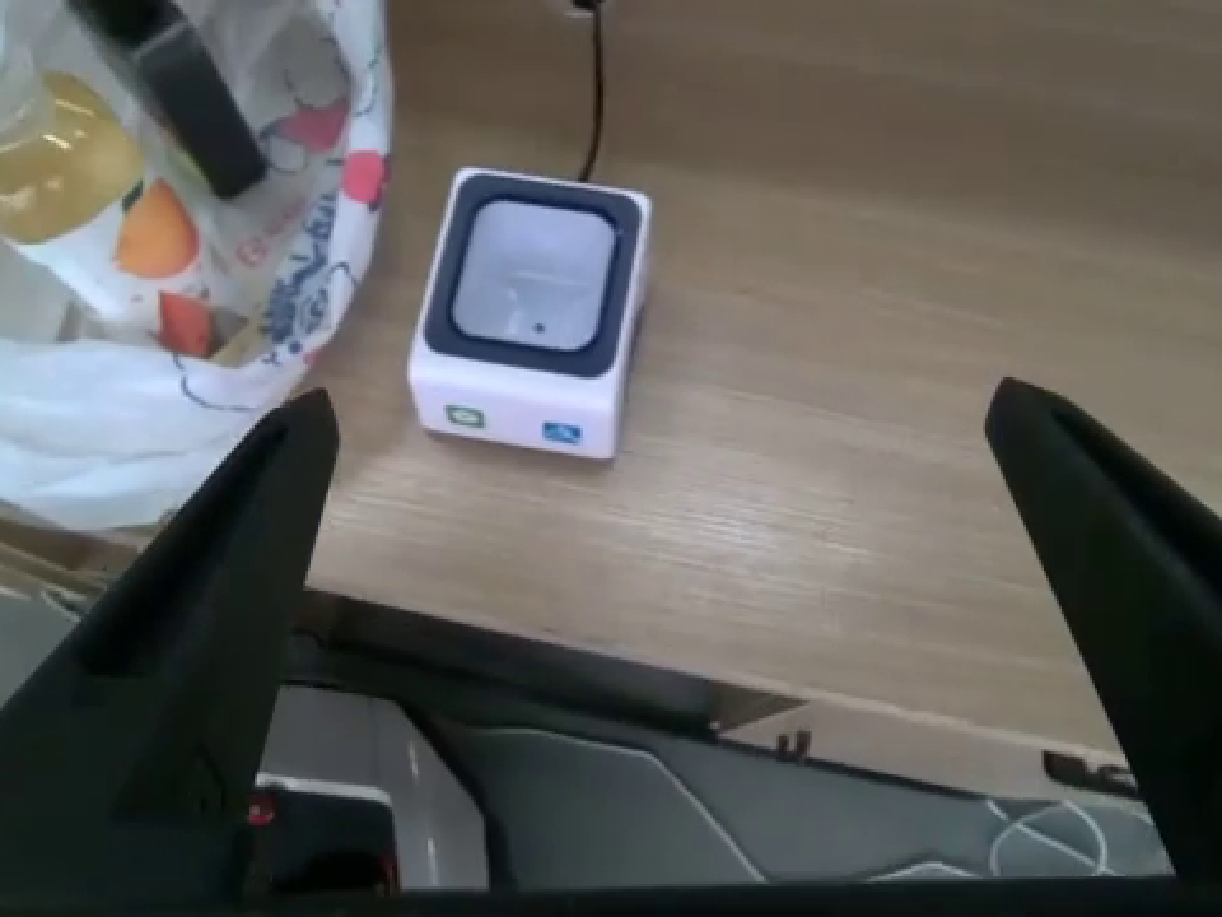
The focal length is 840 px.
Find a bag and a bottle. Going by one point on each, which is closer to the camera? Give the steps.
Bag: pixel (82, 424), depth ≈ 35.0 cm
Bottle: pixel (39, 154), depth ≈ 28.5 cm
Depths: 28.5 < 35.0
Answer: bottle
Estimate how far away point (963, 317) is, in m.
0.440
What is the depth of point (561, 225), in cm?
37.9
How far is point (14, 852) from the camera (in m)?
0.060
